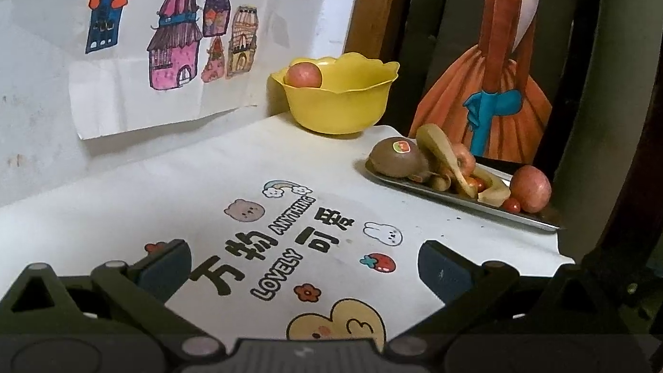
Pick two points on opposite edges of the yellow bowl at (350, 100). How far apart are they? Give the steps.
Real size ≈ 16.4 cm
Edge pixels: (288, 99), (389, 88)
Size in the image = √((389 − 288)² + (99 − 88)²) = 102 px
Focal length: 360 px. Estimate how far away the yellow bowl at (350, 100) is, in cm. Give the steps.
Distance = focal length × real size / size in the image = 360 × 16.4 / 102 = 57.9 cm
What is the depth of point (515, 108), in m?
1.054
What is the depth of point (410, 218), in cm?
37.5
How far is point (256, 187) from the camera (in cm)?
36.5
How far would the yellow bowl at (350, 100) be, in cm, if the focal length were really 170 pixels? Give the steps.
Distance = focal length × real size / size in the image = 170 × 16.4 / 102 = 27.3 cm
